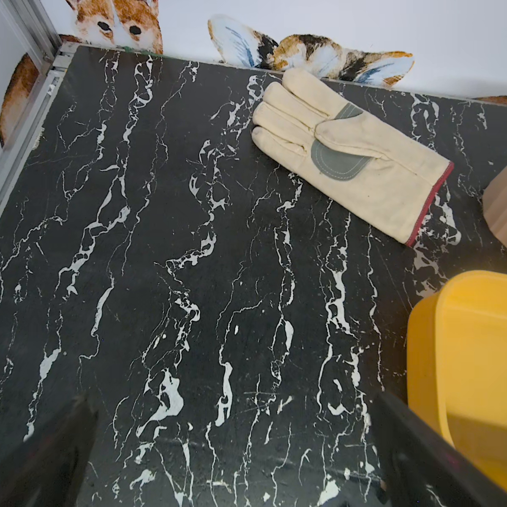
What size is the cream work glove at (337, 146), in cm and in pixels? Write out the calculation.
Actual span ≈ 24.0 cm
Endpoints: (263, 100), (429, 204)
Span in pixels = √((429 - 263)² + (204 - 100)²) = 196 px
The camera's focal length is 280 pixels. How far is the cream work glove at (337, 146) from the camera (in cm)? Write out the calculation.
Depth = focal length · actual span / span in pixels = 280 · 24.0 / 196 = 34.3 cm
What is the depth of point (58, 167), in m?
0.349
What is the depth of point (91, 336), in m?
0.285
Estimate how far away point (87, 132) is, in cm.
36.8
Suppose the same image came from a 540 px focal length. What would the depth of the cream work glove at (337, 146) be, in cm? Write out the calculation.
Depth = focal length · actual span / span in pixels = 540 · 24.0 / 196 = 66.1 cm
